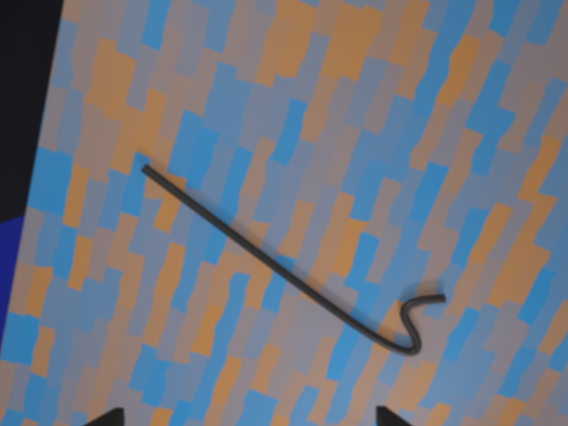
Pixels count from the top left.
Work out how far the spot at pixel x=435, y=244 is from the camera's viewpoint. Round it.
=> approx. 12 inches
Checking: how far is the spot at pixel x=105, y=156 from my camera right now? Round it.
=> approx. 12 inches
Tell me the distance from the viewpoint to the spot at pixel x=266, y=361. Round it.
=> approx. 13 inches
